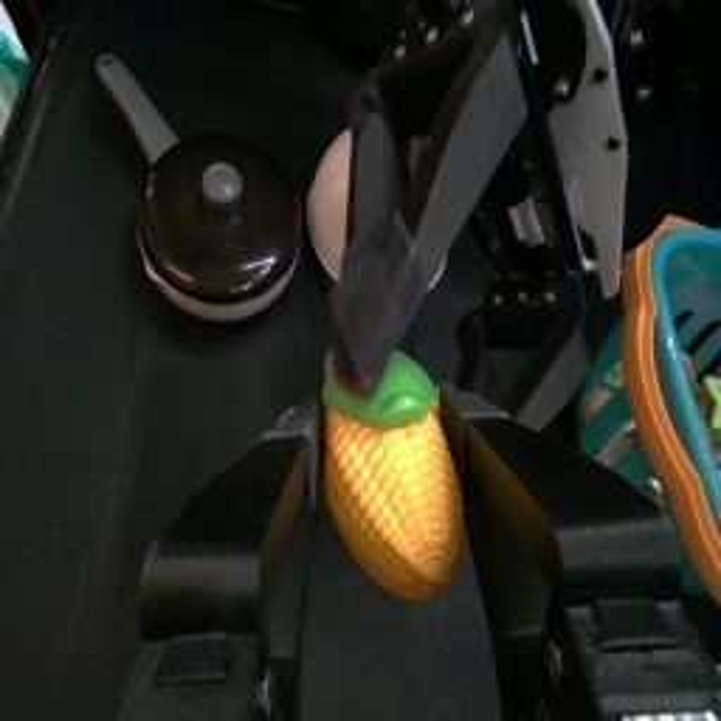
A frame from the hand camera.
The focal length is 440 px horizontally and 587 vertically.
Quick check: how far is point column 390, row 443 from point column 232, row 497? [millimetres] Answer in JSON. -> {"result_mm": 46}
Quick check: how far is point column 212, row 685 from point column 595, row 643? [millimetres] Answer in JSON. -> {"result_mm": 59}
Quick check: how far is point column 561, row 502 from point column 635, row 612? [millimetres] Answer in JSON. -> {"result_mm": 16}
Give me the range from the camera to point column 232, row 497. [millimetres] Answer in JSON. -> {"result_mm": 87}
